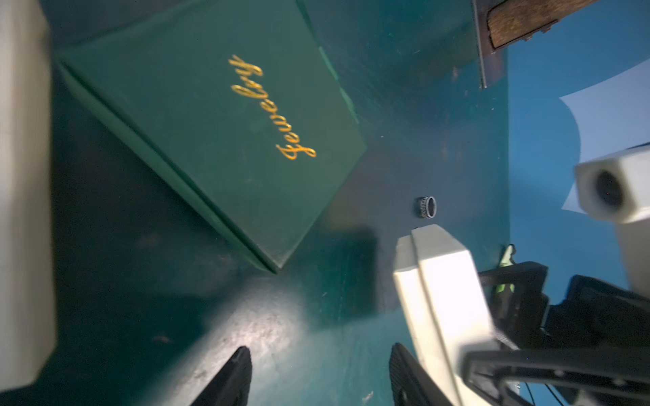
(1) Distance between the spot at pixel (x=296, y=97) and the spot at pixel (x=320, y=195) please
In cm, please. Leave out the unit.
Solution: 4.1
(2) What is the depth value of the spot at pixel (x=562, y=117) (cm)? Leave out the unit.
Solution: 43.4
(3) Find the distance between the spot at pixel (x=296, y=97) and the camera. In cm, please. Leave out the unit.
Solution: 9.6
(4) Tell me the distance from the viewpoint to the spot at pixel (x=301, y=197). In cm, please. Leave out the unit.
Solution: 9.8
(5) distance the spot at pixel (x=198, y=343) and the spot at pixel (x=325, y=112)
In cm, please. Leave out the unit.
Solution: 11.6
(6) What depth would a depth sensor at the camera report for the spot at pixel (x=325, y=112) (cm)? Leave out the unit.
Solution: 10.6
(7) the depth at the spot at pixel (x=320, y=195) (cm)? Leave out the unit.
Solution: 10.5
